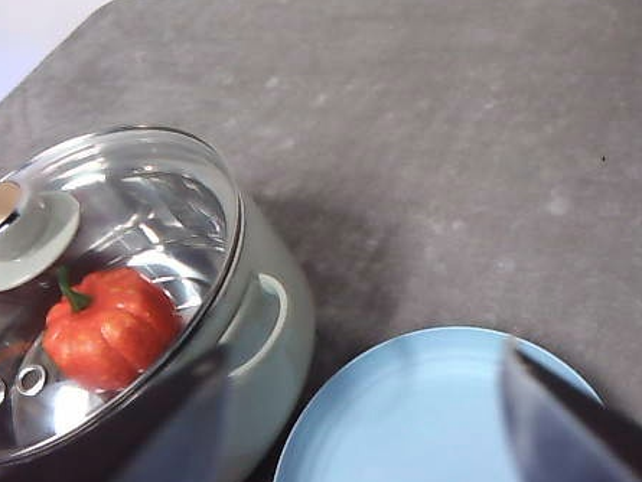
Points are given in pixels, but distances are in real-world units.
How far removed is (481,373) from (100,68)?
703mm

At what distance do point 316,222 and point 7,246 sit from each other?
25.6 cm

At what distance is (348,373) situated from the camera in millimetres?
422

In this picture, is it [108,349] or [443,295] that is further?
[443,295]

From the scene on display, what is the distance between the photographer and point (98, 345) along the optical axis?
0.407 m

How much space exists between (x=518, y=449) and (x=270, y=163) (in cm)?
53.5

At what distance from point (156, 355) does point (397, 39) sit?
0.439 m

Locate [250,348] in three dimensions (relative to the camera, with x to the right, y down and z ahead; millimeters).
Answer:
(-39, 59, 361)

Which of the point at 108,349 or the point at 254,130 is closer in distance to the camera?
the point at 108,349

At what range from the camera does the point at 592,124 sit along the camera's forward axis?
1.693 feet

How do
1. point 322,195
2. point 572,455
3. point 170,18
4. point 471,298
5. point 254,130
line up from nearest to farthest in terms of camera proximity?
1. point 572,455
2. point 471,298
3. point 322,195
4. point 254,130
5. point 170,18

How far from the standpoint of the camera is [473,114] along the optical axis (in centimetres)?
57.5

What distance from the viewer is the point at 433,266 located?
0.483 m

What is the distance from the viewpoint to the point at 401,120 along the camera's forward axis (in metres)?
0.606

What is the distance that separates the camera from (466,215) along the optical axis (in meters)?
0.503

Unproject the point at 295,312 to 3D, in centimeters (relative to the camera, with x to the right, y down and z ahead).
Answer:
(-1.6, 4.4, 40.5)

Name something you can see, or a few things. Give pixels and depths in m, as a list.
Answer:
- plate (427, 453): 0.391 m

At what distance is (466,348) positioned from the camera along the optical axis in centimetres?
41.1
